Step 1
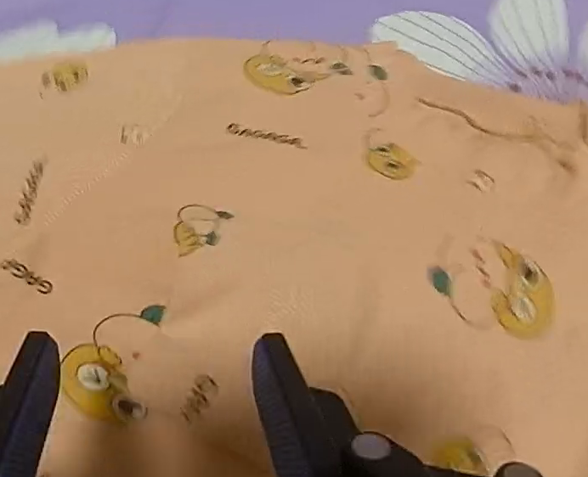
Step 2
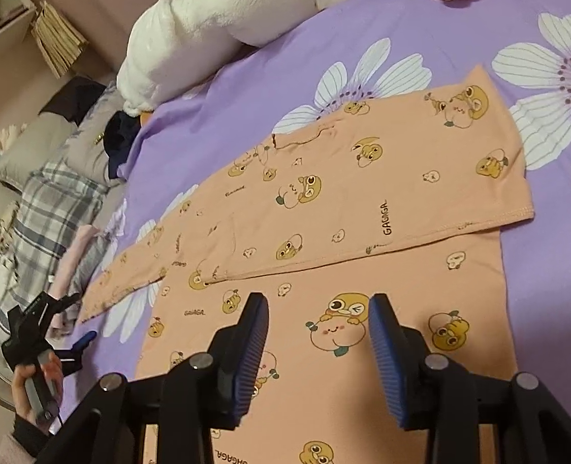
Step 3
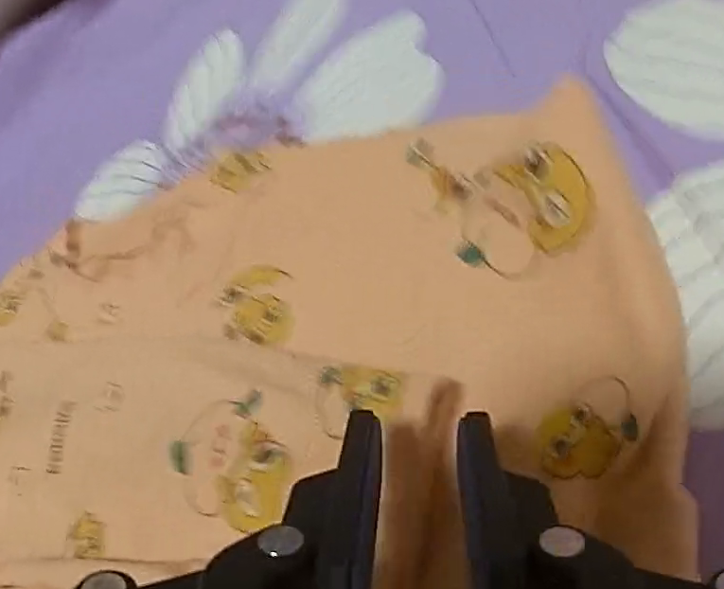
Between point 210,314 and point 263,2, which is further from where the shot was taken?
point 263,2

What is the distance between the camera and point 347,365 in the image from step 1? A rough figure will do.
17 centimetres

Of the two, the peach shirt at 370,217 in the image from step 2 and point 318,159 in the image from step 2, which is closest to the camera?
the peach shirt at 370,217 in the image from step 2

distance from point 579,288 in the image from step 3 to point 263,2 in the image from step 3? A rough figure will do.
26 centimetres

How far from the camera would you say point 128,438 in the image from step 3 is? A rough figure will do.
19 centimetres

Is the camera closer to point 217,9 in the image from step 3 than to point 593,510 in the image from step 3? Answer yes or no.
no

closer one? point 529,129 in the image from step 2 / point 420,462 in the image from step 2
point 420,462 in the image from step 2

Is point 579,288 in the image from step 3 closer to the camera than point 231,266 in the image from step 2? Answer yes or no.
yes

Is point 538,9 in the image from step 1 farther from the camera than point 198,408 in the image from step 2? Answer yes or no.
yes

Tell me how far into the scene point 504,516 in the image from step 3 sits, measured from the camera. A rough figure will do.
8 centimetres

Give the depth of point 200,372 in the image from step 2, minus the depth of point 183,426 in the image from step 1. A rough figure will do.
-7 centimetres

